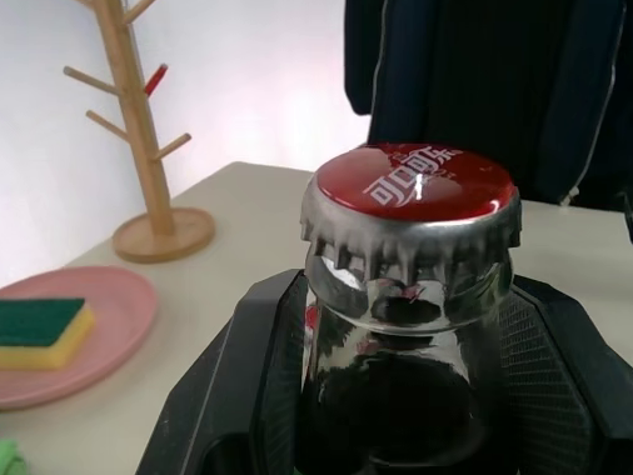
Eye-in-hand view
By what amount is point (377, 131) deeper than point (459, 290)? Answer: Point (377, 131) is 76.0 cm farther back.
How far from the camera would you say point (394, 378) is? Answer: Close to 7.3 cm.
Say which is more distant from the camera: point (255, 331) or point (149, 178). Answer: I think point (149, 178).
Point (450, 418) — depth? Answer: 7.3 cm.
